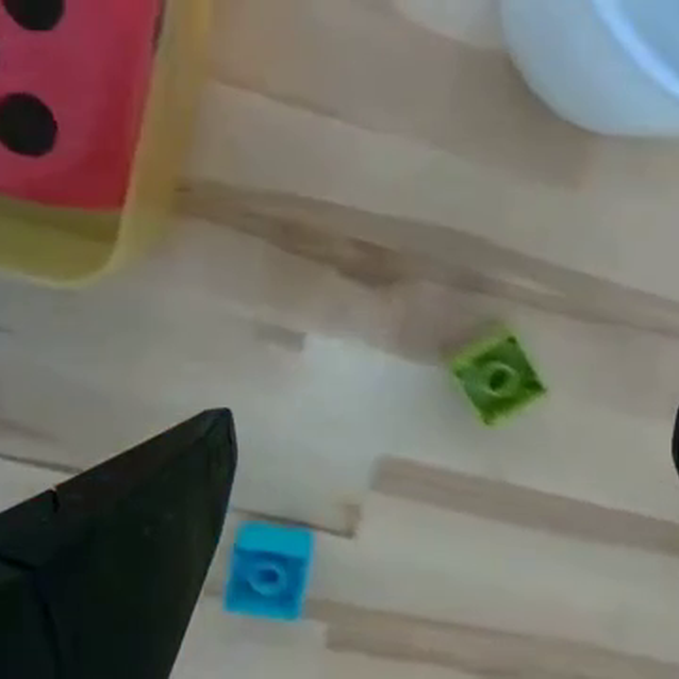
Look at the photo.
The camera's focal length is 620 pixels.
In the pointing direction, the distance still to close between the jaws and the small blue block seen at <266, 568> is 11.0cm.
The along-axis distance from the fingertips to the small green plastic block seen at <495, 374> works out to 13.7cm.
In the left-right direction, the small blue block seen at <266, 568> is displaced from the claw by 7.1cm to the left.
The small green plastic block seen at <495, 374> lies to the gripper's right.
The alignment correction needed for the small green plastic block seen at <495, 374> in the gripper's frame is 2.4cm to the right and 4.9cm down.
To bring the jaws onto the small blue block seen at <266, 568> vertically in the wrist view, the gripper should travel 12.6cm down.
